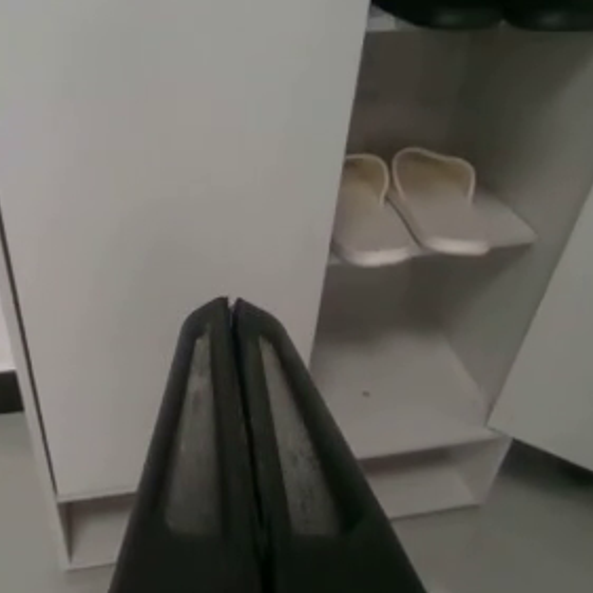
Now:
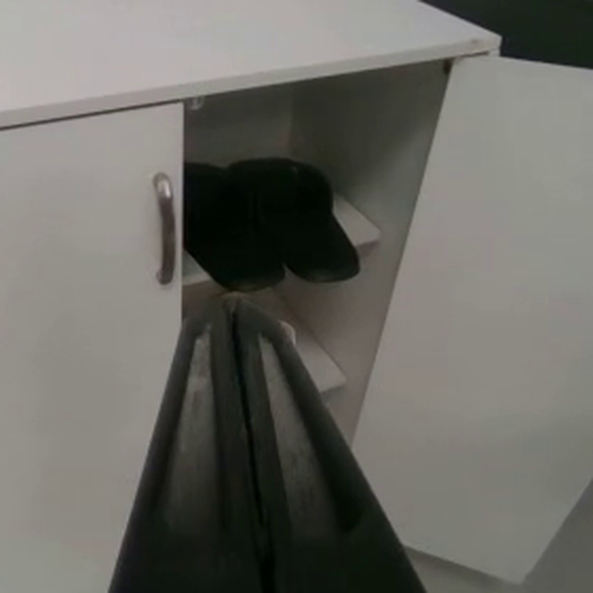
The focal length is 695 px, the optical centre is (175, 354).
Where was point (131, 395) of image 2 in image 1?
[284, 134]
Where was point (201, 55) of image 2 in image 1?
out of view
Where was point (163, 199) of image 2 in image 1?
out of view
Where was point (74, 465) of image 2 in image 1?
[198, 232]
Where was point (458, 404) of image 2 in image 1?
out of view
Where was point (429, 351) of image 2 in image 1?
out of view
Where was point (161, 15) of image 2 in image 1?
out of view
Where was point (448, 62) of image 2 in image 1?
out of view
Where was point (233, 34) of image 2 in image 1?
out of view
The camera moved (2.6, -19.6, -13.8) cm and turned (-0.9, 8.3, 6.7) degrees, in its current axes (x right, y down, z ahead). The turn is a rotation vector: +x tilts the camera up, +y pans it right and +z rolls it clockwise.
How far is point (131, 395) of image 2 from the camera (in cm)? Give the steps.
Same point in image 1: (284, 134)
Lens distortion: small
With the camera's turn undone = (284, 134) rotated by (0.9, -8.3, -6.7) degrees = (156, 119)
Disparity in y = 119 − 395 = -276 px
Pixels from centre = 119 − 354 = -235 px
Depth = (focal length × move down − pixels from centre × move ahead) ÷ disparity = (695 × (-19.6) − (-235) × (-13.8)) ÷ (-276) = (-13622 − 3243) ÷ (-276) = -16865 ÷ (-276) = 61.1 cm
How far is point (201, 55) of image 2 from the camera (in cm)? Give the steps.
Same point in image 1: out of view, so can't triangulate
Estimated depth ≈ 47.6 cm
